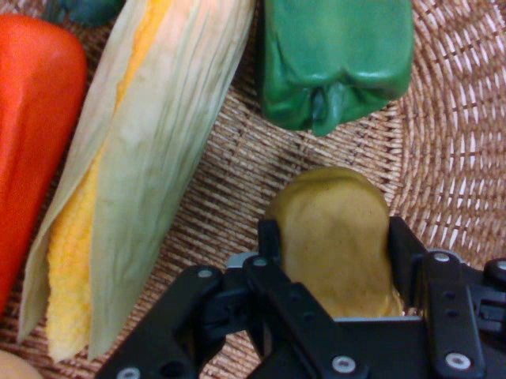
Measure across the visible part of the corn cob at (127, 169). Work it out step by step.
Physical size ~ 4.8 cm
Endpoints: (70, 147), (183, 192)
Apparent size = sqrt((183 - 70)**2 + (192 - 147)**2) = 122 px
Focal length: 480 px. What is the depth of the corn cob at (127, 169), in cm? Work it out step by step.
Distance = focal length * physical size / apparent size = 480 * 4.8 / 122 = 18.9 cm
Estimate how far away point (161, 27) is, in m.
0.19
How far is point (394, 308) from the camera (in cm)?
18.5
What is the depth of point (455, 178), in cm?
23.5
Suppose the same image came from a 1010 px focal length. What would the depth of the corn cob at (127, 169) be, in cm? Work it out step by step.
Distance = focal length * physical size / apparent size = 1010 * 4.8 / 122 = 39.7 cm
